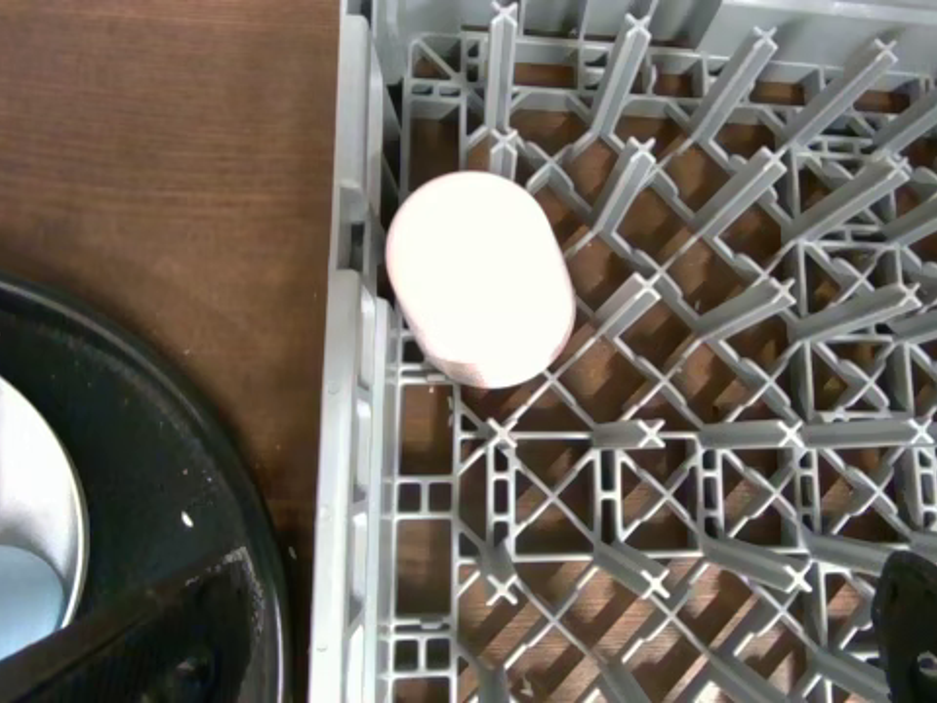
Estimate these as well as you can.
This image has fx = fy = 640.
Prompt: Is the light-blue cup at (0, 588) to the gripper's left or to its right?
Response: left

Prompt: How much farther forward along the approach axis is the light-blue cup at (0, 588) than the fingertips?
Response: 10.6 cm

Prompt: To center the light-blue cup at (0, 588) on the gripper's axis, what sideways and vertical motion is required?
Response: left by 21.2 cm; down by 11.1 cm

